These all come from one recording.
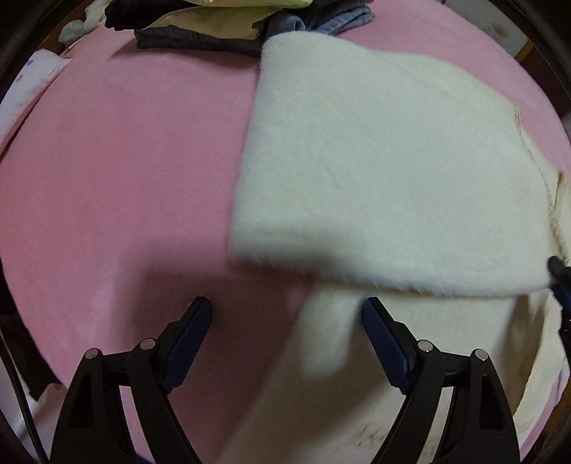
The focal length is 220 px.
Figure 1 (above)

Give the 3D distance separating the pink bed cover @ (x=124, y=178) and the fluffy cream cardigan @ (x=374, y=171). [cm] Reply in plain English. The vector from the pink bed cover @ (x=124, y=178) to the fluffy cream cardigan @ (x=374, y=171) has a length of 15.4 cm.
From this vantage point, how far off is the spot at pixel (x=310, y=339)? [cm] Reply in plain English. Looking through the camera, the spot at pixel (x=310, y=339) is about 10.2 cm away.
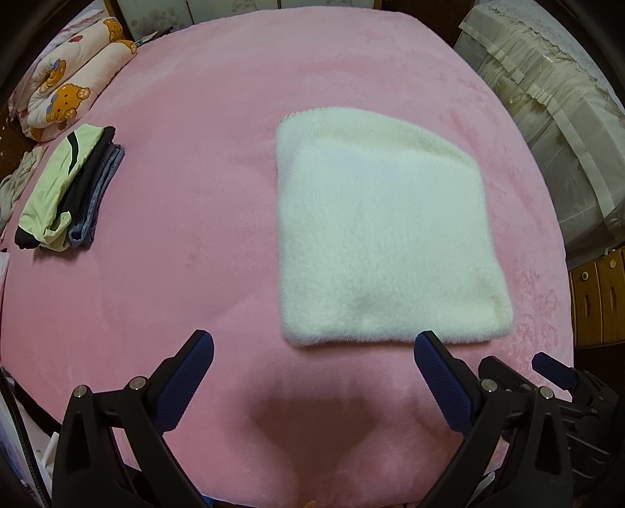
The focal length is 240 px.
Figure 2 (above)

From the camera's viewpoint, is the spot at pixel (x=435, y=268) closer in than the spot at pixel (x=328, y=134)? Yes
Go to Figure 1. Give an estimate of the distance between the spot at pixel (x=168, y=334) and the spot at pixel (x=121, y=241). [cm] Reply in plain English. A string stretched from the spot at pixel (x=168, y=334) to the spot at pixel (x=121, y=241) would measure 7.2 cm.
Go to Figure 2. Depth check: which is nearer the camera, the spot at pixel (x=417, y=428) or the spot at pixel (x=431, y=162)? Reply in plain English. In the depth comparison of the spot at pixel (x=417, y=428) and the spot at pixel (x=431, y=162), the closer one is the spot at pixel (x=417, y=428).
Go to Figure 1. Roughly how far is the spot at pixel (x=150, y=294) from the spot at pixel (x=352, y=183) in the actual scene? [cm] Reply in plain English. The straight-line distance between the spot at pixel (x=150, y=294) and the spot at pixel (x=352, y=183) is 12.7 cm.
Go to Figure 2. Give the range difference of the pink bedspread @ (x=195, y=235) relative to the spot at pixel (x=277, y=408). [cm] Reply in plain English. The distance from the camera to the pink bedspread @ (x=195, y=235) minus the distance to the spot at pixel (x=277, y=408) comes out to 6.4 cm.
